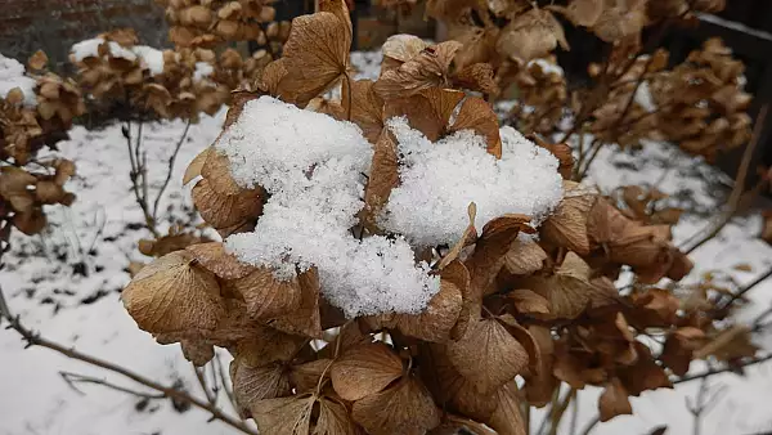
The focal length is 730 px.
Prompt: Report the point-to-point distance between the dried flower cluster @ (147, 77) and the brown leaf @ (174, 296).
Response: 30.0 centimetres

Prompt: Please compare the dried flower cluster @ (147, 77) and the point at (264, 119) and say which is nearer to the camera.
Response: the point at (264, 119)

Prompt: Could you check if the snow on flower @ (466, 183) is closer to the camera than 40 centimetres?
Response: yep

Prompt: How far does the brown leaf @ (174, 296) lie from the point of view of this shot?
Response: 18.1 centimetres

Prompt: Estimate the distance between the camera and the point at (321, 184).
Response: 19.6 centimetres

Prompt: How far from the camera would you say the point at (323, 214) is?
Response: 19.3 centimetres

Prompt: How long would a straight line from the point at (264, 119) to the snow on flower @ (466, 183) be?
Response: 5.9 centimetres

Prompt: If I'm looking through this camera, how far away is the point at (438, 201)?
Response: 19.8 centimetres

